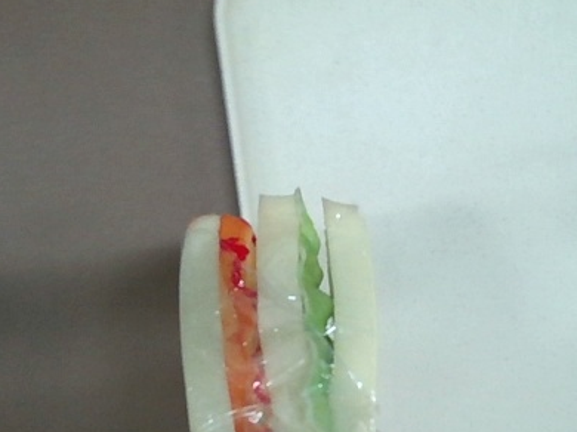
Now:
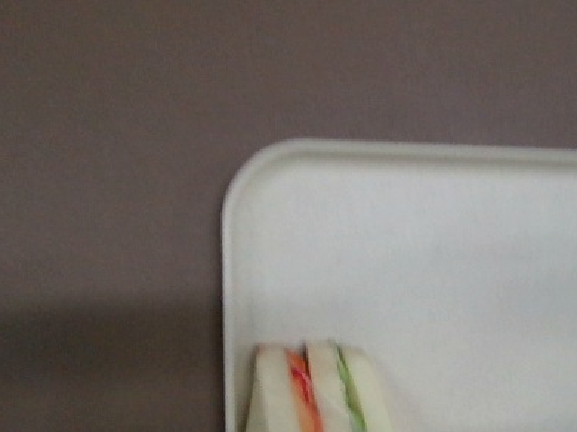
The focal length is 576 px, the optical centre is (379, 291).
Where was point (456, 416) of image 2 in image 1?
[464, 212]
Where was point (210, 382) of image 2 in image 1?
[222, 188]
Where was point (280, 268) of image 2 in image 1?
[277, 69]
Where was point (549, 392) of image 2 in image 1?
[558, 186]
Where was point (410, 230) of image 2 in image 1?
[406, 22]
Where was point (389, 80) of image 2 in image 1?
out of view
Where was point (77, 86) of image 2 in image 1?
out of view
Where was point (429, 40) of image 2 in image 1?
out of view
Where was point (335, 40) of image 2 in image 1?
out of view
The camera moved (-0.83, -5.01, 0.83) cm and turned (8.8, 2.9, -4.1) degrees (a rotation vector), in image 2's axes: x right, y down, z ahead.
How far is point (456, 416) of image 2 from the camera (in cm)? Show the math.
Same point in image 1: (464, 212)
Lens distortion: small
With the camera's turn undone = (464, 212) rotated by (-8.8, -2.9, 4.1) degrees = (436, 306)
Disparity in y = 306 - 416 = -110 px
Pixels from centre = 306 - 291 = 15 px
Depth = (focal length · move down - pixels from centre · move ahead) / disparity = (576 · (-5.01) - 15 · 0.83) / (-110) = (-2885.76 - 12.45) / (-110) = -2898.21 / (-110) = 26.3 cm
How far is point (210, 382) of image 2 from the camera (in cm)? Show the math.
Same point in image 1: (222, 188)
Lens distortion: small
With the camera's turn undone = (222, 188) rotated by (-8.8, -2.9, 4.1) degrees = (198, 265)
Disparity in y = 265 - 382 = -117 px
Pixels from centre = 265 - 291 = -26 px
Depth = (focal length · move down - pixels from centre · move ahead) / disparity = (576 · (-5.01) - (-26) · 0.83) / (-117) = (-2885.76 - (-21.58)) / (-117) = -2864.18 / (-117) = 24.5 cm
